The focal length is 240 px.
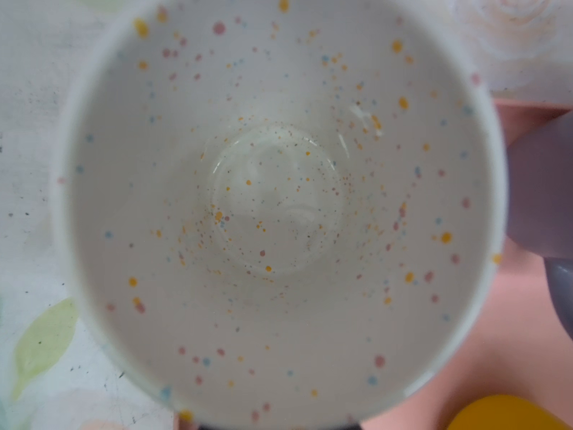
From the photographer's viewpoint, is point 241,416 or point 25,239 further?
point 25,239

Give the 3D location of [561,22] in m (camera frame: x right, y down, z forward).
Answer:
(0.173, -0.113, 0.153)

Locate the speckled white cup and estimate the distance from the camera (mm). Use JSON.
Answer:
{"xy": [279, 208], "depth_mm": 139}

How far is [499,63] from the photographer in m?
0.152

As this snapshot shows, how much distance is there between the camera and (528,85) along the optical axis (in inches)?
6.07

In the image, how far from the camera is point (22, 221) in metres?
0.136

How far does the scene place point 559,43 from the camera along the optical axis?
0.506 feet

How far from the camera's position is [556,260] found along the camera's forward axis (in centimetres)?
13.4

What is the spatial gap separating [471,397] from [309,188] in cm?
16.1

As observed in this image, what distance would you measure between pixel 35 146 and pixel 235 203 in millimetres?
120

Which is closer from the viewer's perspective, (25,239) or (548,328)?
(25,239)

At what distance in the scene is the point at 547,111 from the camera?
0.480 feet

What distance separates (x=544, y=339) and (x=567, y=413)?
0.048m

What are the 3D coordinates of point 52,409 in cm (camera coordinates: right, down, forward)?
(-14.1, 10.9, 14.4)

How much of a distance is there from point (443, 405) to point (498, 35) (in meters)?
0.219

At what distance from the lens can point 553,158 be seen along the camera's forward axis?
4.80 inches

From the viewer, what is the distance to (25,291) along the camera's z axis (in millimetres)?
139
